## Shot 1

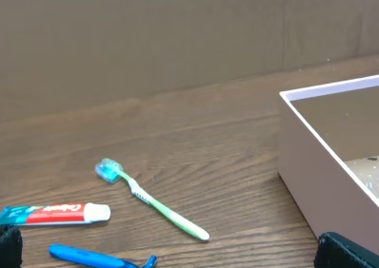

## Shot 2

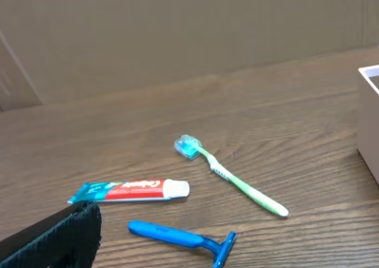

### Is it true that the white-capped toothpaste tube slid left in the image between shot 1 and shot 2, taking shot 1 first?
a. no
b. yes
a.

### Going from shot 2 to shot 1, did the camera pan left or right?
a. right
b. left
a.

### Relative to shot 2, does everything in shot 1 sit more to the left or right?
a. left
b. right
a.

